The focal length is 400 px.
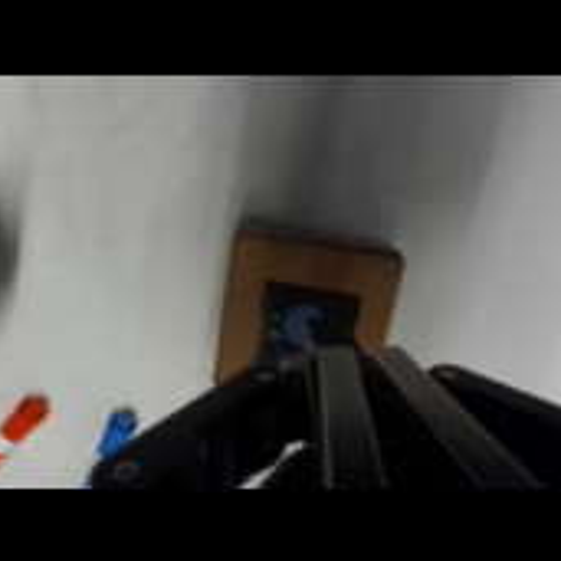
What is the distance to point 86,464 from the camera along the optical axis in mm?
261

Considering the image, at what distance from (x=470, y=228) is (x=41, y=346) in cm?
26.9

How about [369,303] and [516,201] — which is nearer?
[369,303]

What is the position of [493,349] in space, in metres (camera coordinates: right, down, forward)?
(0.130, 0.043, 0.254)

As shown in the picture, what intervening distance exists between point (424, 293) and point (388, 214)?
0.053 metres

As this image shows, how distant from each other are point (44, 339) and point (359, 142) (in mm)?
223

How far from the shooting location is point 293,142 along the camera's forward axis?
0.220 m

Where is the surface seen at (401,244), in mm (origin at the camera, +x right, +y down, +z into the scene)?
(70, -21, 236)

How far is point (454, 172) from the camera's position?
22.8cm

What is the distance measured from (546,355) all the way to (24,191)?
1.072 ft

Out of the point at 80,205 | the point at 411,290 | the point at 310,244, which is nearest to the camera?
the point at 310,244

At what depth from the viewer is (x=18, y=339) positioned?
0.238 meters

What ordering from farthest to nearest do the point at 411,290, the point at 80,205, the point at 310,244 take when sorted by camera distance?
the point at 411,290
the point at 80,205
the point at 310,244

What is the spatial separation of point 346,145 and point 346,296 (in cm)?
8.4

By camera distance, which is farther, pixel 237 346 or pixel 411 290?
pixel 411 290

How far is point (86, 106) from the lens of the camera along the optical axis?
0.210m

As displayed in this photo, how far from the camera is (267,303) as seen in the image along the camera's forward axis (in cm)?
20.1

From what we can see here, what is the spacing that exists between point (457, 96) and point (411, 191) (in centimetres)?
5.3

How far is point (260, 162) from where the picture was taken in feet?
0.725

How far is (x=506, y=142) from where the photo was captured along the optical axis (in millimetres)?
226

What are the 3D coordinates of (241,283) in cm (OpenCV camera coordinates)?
(-2.0, 0.2, 19.8)

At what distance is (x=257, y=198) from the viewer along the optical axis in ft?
0.740

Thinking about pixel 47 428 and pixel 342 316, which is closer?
pixel 342 316
